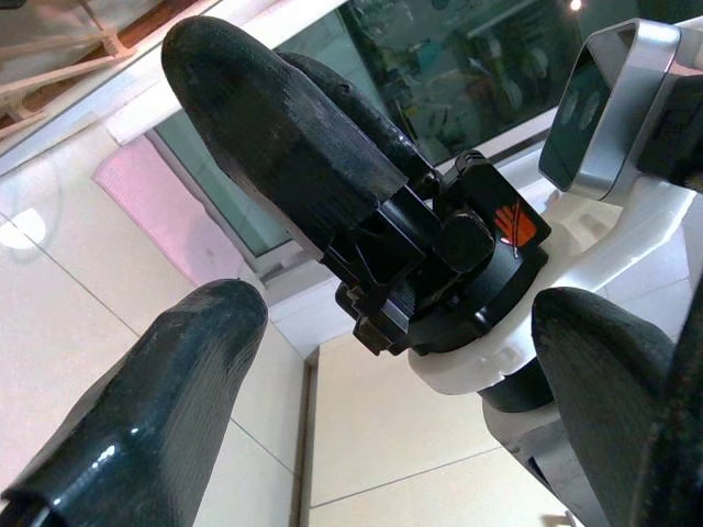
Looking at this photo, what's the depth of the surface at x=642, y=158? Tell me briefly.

Measured from the camera, the surface at x=642, y=158 is 108 millimetres away.

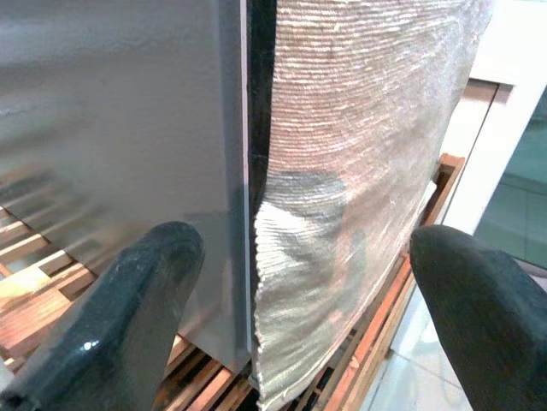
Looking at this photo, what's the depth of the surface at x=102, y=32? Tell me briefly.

Measured from the camera, the surface at x=102, y=32 is 159 millimetres away.

